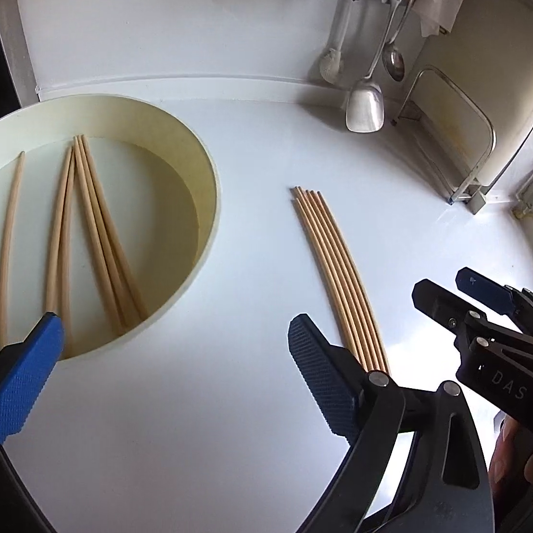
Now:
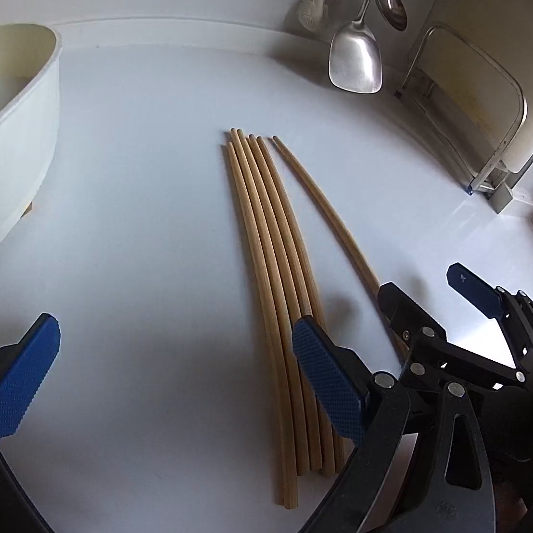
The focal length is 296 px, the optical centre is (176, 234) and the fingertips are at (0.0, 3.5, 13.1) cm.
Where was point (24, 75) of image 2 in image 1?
[124, 138]
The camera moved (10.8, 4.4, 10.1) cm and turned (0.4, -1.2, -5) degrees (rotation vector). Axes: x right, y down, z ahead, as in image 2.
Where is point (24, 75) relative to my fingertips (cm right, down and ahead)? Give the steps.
Same point in image 1: (124, 138)
Lens distortion: too large to triangulate
Depth by eye ≈ 22.3 cm
Right of the camera ≈ -14.4 cm
Down from the camera ≈ -15.1 cm
From the fingertips = (right, down, depth) - fingertips = (-14.4, -15.1, 22.3) - (0.0, 3.5, 13.1) = (-14.4, -18.6, 9.2) cm
Between the fingers? no
